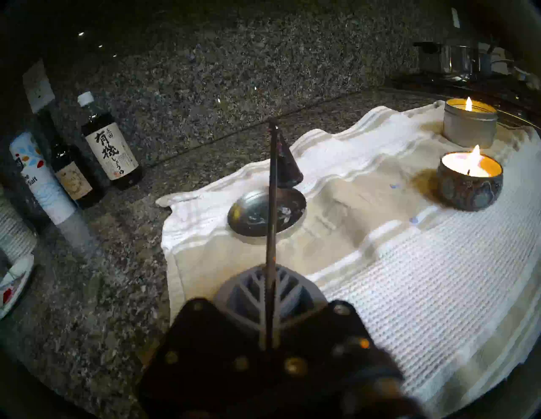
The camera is 13.3 cm above the work surface.
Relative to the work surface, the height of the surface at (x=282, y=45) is 17.4 cm.
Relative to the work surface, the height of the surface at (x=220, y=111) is 6.4 cm.
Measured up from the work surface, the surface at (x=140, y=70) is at 20.7 cm.
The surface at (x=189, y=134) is 3.8 cm above the work surface.
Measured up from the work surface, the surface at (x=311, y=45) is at 16.1 cm.
